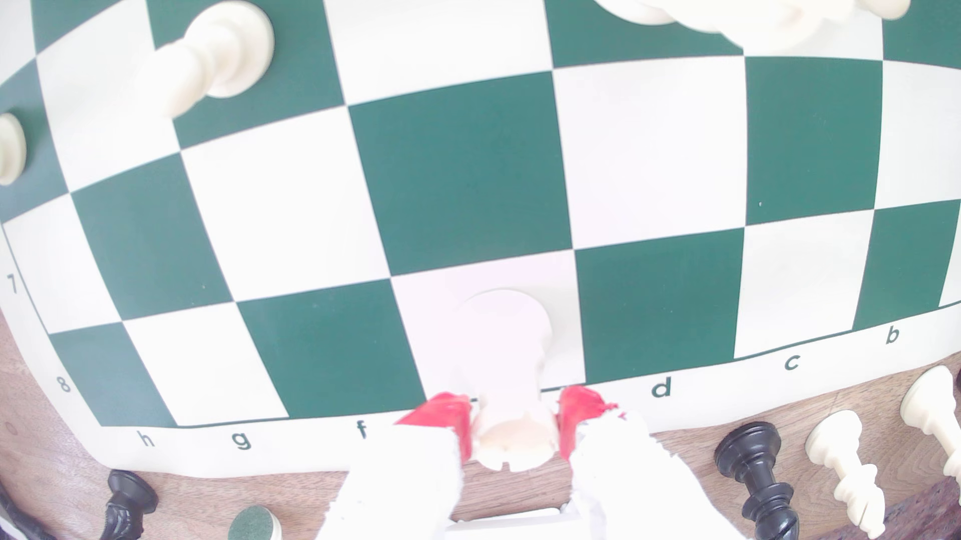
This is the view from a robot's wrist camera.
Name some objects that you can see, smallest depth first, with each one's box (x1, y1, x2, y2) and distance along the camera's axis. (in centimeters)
- white chess piece: [137, 0, 274, 118]; 8.4 cm
- green and white chessboard: [0, 0, 961, 476]; 12.0 cm
- white chess piece: [454, 290, 559, 472]; 12.5 cm
- white chess piece: [900, 366, 961, 483]; 14.9 cm
- black chess piece: [715, 422, 799, 540]; 15.1 cm
- white chess piece: [805, 410, 885, 539]; 15.4 cm
- black chess piece: [100, 470, 158, 540]; 15.9 cm

